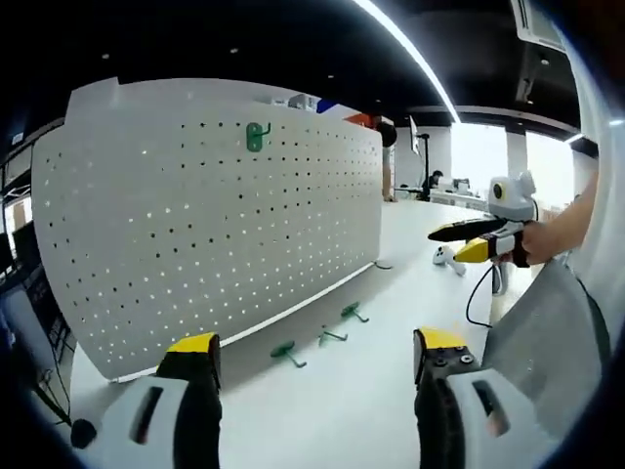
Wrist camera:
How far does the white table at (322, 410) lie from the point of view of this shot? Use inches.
Approx. 7.4 in
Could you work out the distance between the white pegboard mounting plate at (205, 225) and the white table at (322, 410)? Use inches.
Approx. 11.0 in
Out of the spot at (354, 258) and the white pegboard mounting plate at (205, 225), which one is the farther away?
The spot at (354, 258)
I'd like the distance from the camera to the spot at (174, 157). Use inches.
Approx. 7.6 in
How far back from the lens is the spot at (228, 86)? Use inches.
Approx. 80.3 in
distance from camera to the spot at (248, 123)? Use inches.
Approx. 9.8 in
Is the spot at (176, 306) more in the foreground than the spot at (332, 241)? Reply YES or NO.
YES
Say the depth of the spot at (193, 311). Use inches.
Approx. 9.8 in
